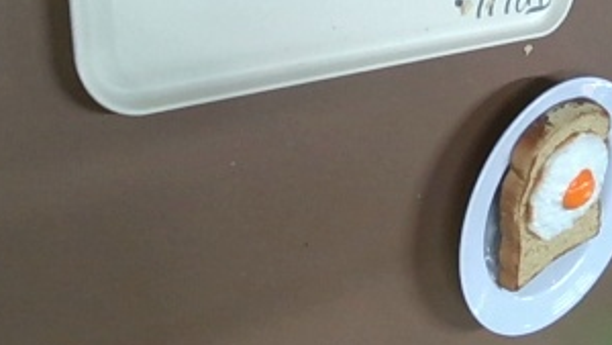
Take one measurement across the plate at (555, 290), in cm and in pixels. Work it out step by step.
Real size ≈ 21.5 cm
Edges: (493, 329), (608, 83)
Apparent size = sqrt((608 - 493)^2 + (329 - 83)^2) = 272 px
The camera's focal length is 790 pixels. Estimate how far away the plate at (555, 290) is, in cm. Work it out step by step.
Depth = focal length * real size / apparent size = 790 * 21.5 / 272 = 62.4 cm
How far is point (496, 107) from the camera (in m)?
0.603
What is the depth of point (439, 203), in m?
0.593
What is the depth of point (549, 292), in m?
0.665
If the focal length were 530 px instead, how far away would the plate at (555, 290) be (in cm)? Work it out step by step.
Depth = focal length * real size / apparent size = 530 * 21.5 / 272 = 41.9 cm
